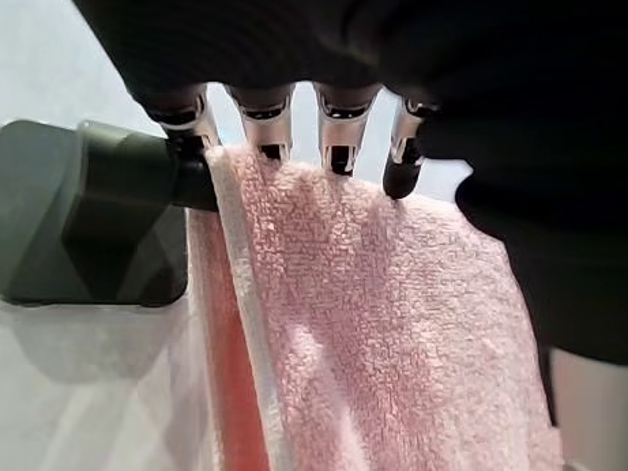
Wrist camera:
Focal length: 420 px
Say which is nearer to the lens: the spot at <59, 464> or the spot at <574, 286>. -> the spot at <574, 286>
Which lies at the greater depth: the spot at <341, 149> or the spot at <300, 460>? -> the spot at <341, 149>
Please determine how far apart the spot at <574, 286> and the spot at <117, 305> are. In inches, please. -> 6.1 in
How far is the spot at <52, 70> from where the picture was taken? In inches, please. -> 7.0 in
